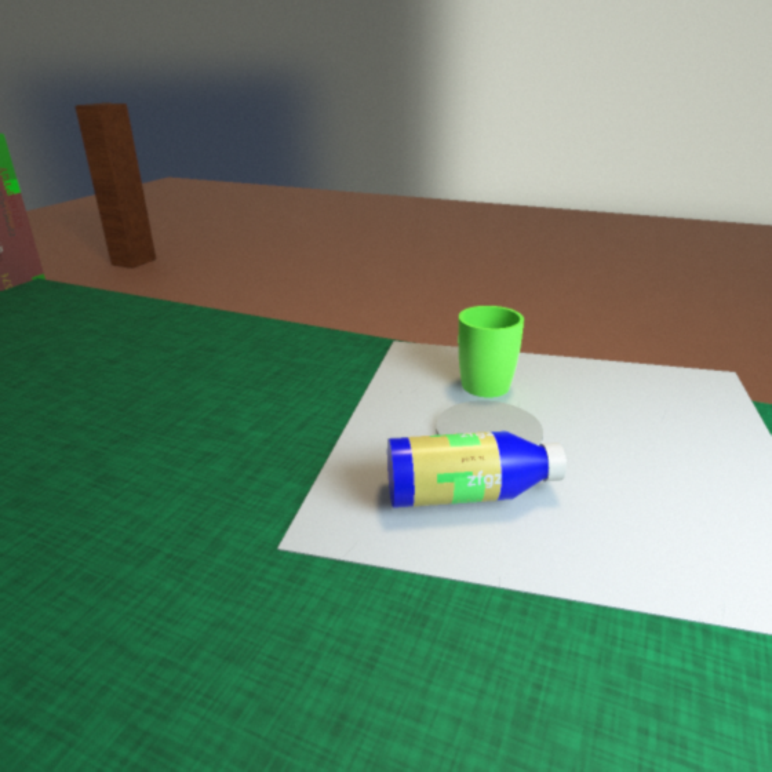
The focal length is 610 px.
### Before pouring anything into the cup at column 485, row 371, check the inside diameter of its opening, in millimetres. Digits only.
57

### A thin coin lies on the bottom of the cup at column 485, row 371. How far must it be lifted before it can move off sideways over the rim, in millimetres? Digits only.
75

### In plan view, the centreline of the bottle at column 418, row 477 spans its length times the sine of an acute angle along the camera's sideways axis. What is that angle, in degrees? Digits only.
85

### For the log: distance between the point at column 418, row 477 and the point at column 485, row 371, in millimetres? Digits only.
196

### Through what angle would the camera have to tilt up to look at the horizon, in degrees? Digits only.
28

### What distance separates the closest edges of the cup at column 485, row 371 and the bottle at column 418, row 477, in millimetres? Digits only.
123

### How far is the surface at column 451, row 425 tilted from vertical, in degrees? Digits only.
90

